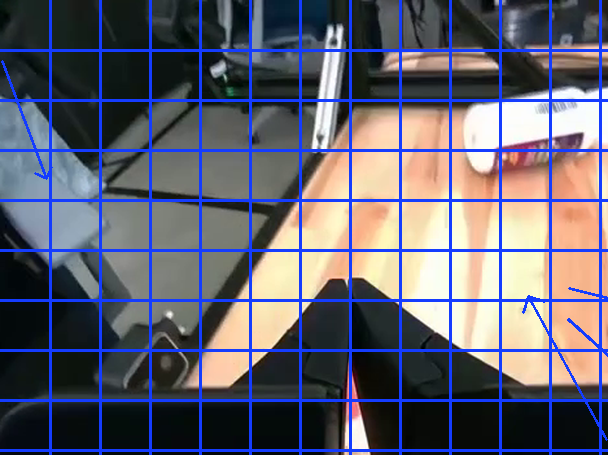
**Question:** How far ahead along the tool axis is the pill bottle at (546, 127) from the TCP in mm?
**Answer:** roughly 288 mm

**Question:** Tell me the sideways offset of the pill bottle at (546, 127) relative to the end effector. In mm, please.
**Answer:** 197 mm right

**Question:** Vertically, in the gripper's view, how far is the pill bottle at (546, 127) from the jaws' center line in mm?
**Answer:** 11 mm up

